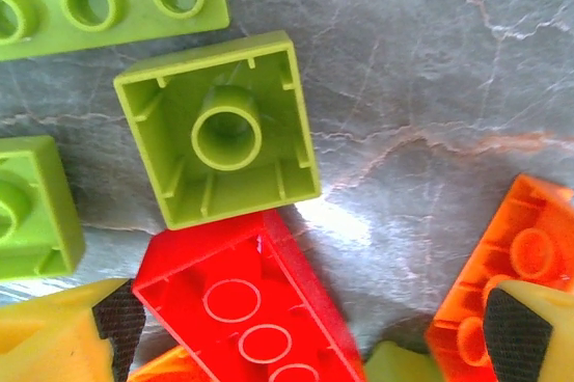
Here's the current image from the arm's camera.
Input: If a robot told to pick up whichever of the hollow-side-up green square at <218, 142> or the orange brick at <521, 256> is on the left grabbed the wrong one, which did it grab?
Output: The orange brick
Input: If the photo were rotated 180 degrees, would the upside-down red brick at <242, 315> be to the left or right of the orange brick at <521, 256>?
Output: Right
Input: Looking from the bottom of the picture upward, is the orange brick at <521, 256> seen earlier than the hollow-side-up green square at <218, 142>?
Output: Yes
